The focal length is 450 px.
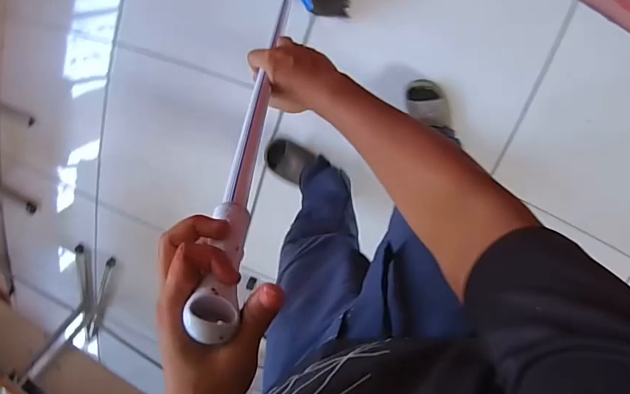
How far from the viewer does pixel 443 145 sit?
347 mm

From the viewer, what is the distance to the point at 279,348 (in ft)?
1.995

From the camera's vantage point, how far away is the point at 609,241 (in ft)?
3.675

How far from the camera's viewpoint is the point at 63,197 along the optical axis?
3.722 metres

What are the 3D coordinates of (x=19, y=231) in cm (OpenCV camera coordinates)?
(-135.4, 12.2, 174.0)

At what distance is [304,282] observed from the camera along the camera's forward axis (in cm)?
71.6

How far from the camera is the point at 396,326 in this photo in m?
0.473

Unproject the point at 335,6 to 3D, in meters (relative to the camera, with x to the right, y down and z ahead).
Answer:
(0.048, -0.496, 1.096)

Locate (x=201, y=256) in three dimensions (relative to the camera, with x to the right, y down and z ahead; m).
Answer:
(-0.071, 0.037, 0.277)

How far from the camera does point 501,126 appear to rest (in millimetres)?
1107

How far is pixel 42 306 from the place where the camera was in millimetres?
1844

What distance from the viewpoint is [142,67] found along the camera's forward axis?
1.289m
